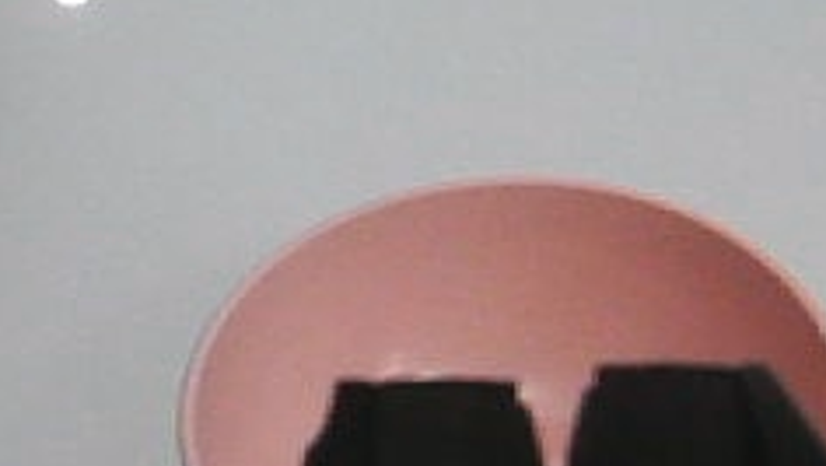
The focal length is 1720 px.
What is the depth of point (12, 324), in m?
0.447
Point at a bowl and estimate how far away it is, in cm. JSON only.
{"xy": [530, 282], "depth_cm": 41.0}
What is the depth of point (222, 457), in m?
0.346
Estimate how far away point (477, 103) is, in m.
0.531
